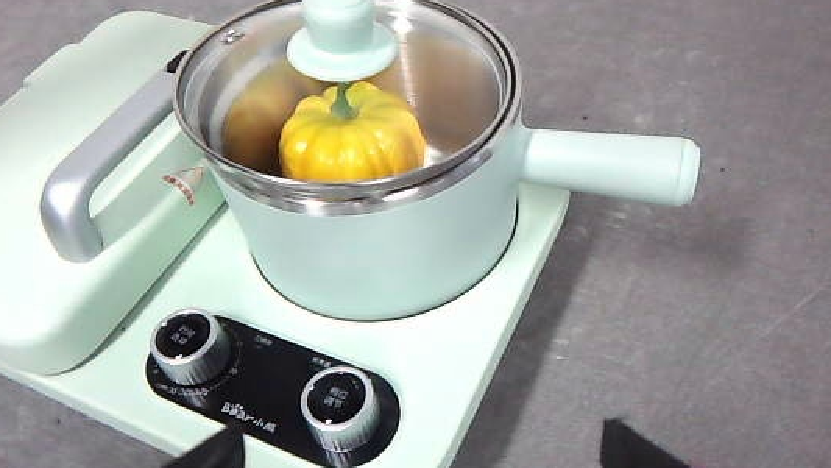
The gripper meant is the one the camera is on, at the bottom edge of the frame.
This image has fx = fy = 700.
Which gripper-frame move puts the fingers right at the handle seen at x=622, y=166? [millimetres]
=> Right: 92 millimetres, up: 3 millimetres, forward: 212 millimetres
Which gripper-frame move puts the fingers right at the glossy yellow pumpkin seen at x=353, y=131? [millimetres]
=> Left: 35 millimetres, up: 10 millimetres, forward: 268 millimetres
